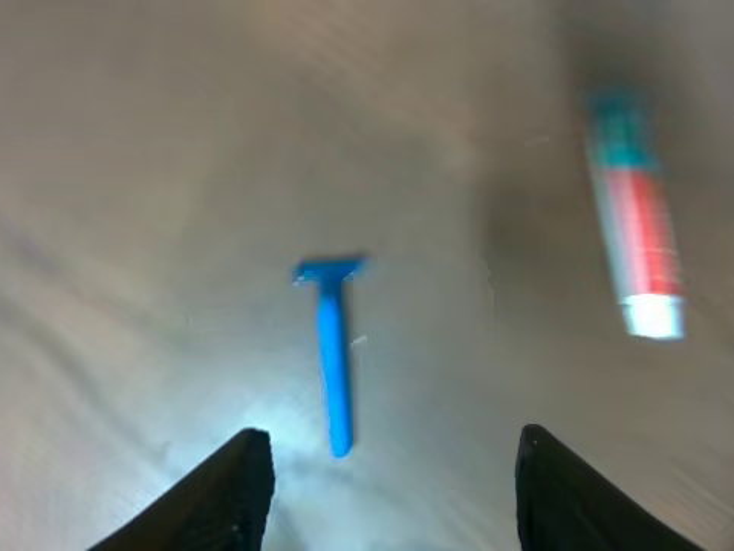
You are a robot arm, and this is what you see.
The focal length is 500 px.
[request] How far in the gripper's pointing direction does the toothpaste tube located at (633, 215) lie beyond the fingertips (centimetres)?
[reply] about 19.9 cm
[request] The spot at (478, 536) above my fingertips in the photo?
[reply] no
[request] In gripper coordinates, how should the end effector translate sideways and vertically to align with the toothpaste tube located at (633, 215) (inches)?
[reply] right: 5.7 in and down: 0.8 in
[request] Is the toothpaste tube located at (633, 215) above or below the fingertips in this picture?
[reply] above
